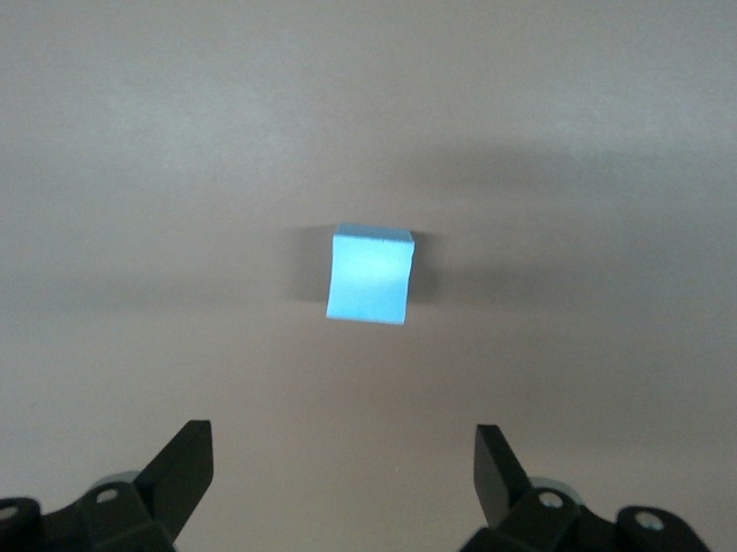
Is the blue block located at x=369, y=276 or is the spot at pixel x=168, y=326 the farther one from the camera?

spot at pixel x=168, y=326

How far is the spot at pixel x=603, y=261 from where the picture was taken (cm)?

37.6

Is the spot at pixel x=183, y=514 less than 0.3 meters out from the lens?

yes

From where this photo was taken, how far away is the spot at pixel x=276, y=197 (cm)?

36.2

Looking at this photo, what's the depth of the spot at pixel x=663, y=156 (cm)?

35.2

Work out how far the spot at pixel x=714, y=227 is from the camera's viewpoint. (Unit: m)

0.367

